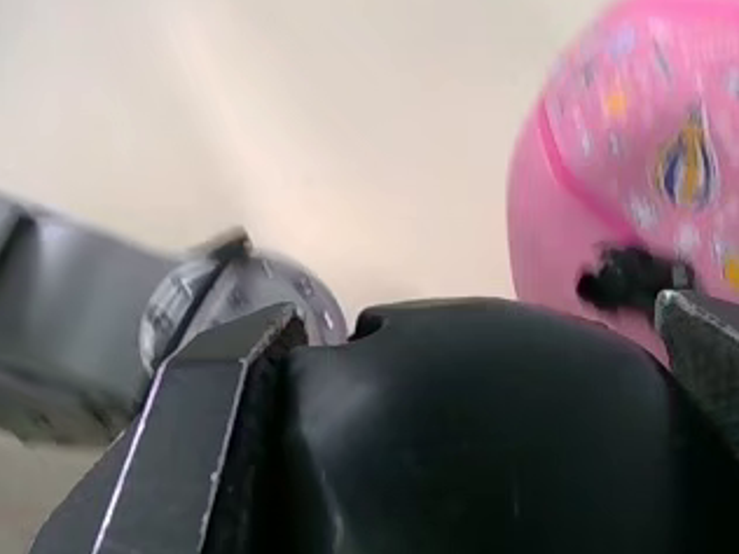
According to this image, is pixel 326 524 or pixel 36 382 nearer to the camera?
pixel 326 524

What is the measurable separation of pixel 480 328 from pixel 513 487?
1.8 centimetres

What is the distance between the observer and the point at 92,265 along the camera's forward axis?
26.2cm

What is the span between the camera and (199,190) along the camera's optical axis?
1.497 feet

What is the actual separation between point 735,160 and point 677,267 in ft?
0.097

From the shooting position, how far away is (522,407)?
7.4cm

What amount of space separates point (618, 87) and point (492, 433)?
194mm

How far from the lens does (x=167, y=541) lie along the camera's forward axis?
61 millimetres

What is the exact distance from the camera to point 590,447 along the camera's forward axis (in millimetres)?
72

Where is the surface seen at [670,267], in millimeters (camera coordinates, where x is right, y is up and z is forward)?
(74, 2, 225)

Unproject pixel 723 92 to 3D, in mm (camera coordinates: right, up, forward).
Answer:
(88, 46, 226)

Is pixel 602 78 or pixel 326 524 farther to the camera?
pixel 602 78

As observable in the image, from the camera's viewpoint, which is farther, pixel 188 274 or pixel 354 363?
pixel 188 274

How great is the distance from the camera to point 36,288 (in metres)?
0.251

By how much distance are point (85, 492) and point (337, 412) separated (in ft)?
0.066

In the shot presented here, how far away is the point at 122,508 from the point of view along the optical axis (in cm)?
6.4

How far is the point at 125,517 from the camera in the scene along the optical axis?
0.063 metres

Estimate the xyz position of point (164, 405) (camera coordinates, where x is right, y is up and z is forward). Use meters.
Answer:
(-0.016, -0.010, 0.073)

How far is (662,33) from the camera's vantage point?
9.63 inches
